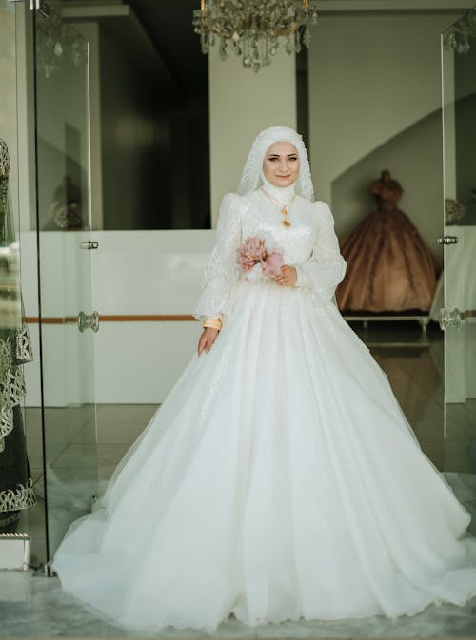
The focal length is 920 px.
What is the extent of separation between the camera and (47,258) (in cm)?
344

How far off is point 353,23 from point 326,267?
24.6 ft

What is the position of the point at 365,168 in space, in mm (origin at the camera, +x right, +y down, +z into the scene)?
(1708, -2034, 12375)

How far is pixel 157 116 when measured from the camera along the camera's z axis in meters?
14.3

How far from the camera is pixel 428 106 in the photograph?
10.4 m

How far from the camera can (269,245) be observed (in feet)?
11.1

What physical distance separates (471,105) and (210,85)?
329 centimetres

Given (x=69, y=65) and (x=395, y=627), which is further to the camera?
(x=69, y=65)

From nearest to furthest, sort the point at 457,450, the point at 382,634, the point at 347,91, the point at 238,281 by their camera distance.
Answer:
the point at 382,634 < the point at 238,281 < the point at 457,450 < the point at 347,91

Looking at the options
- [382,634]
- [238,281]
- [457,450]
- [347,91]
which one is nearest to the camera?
[382,634]

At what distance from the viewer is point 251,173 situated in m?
3.62

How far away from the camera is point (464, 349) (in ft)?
13.2

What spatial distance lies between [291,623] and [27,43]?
93.3 inches

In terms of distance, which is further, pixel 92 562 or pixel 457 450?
pixel 457 450

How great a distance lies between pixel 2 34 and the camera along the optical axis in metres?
3.53

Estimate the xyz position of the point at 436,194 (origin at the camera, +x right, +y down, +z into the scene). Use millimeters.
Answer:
(2682, -1698, 12445)

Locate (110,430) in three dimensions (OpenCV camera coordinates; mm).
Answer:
(-819, 712, 5938)

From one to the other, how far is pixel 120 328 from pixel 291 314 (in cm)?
348

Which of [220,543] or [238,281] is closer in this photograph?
[220,543]

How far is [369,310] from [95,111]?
436cm

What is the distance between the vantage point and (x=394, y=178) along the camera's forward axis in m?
12.4

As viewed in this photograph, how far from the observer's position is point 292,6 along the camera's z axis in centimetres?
578

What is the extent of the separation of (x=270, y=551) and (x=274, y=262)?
1.01m
